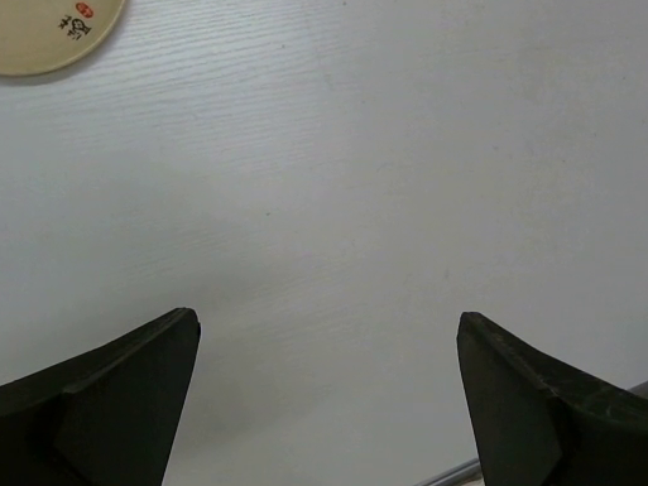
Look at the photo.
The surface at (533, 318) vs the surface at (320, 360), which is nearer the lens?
The surface at (320, 360)

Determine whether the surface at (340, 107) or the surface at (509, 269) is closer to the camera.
The surface at (340, 107)

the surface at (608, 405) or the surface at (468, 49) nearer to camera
The surface at (608, 405)

